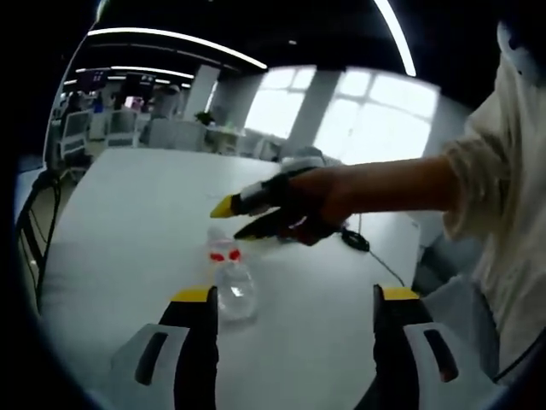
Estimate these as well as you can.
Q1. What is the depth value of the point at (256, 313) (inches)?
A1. approx. 9.1 inches

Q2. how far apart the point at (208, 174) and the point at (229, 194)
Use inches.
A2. approx. 7.3 inches

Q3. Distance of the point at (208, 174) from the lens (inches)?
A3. approx. 26.2 inches

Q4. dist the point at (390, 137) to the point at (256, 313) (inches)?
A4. approx. 107.4 inches

